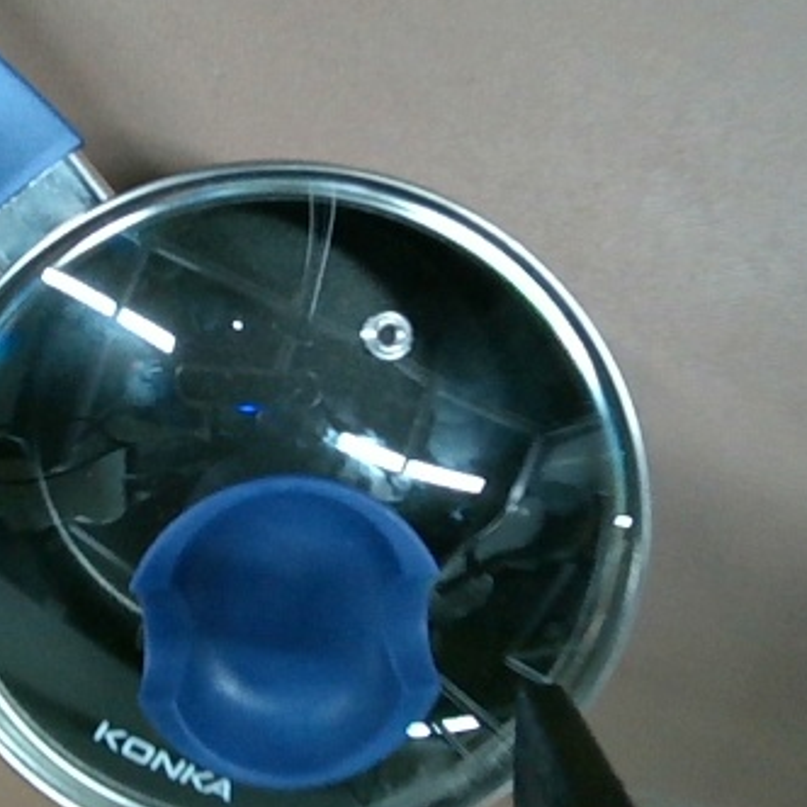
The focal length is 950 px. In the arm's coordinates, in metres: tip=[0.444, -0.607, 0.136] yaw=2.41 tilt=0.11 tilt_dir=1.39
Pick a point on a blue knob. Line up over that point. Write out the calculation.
Blue knob: pixel (288, 674)
Going straight down, the gripper lands at: (240, 697)
Error right in the image ≈ 0.009 m
Error up in the image ≈ 0.003 m
Image right, in the arm's axes = (cos(yaw), sin(yaw)) = (cos(2.41), sin(2.41)) = (-0.744, 0.668)
Image up, in the arm's axes = (-sin(yaw), cos(yaw)) = (-0.668, -0.744)
Move = error right × image right + error up × image up = 0.009 × (-0.744, 0.668) + 0.003 × (-0.668, -0.744) = (-0.009, 0.004) m
Goal = tip + move = (0.444, -0.607) + (-0.009, 0.004) = (0.435, -0.603) m
Distance to move = √((-0.009)² + 0.004²) = 0.010 m
Lined up already (within 0.02 m)? 0.010 < 0.02, so yes
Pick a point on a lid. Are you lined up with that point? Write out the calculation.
Lid: pixel (234, 326)
Going straight down, the gripper lands at: (240, 697)
Error right in the image ≈ 0.001 m
Error up in the image ≈ 0.062 m
Image right, in the arm's axes = (cos(yaw), sin(yaw)) = (cos(2.41), sin(2.41)) = (-0.744, 0.668)
Image up, in the arm's axes = (-sin(yaw), cos(yaw)) = (-0.668, -0.744)
Move = error right × image right + error up × image up = 0.001 × (-0.744, 0.668) + 0.062 × (-0.668, -0.744) = (-0.042, -0.045) m
Goal = tip + move = (0.444, -0.607) + (-0.042, -0.045) = (0.402, -0.652) m
Distance to move = √((-0.042)² + (-0.045)²) = 0.062 m
Lined up (within 0.02 m)? 0.062 ≥ 0.02, so no
